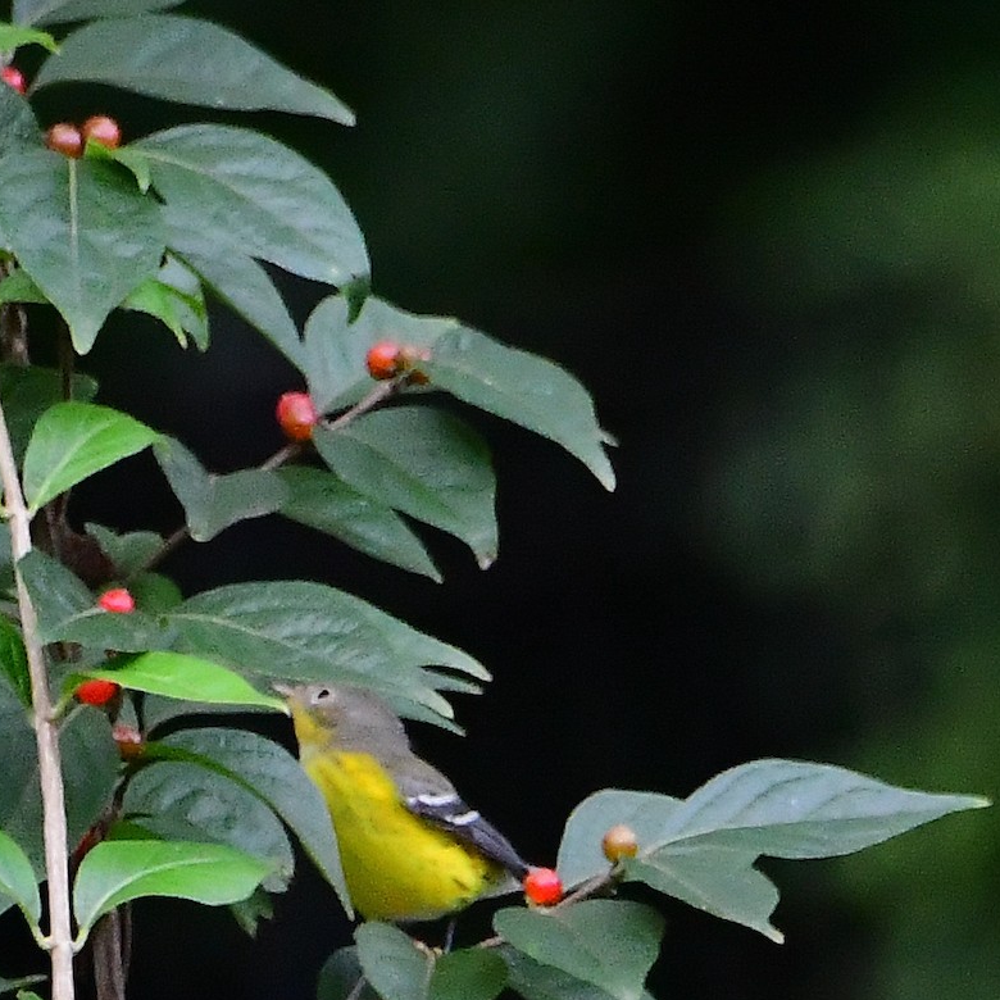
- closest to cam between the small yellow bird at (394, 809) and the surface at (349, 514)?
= surface at (349, 514)
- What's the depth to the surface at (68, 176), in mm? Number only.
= 480
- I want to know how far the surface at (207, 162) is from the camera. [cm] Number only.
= 48.9
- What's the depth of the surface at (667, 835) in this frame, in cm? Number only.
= 50.5
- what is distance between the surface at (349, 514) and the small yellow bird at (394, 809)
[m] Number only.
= 0.240
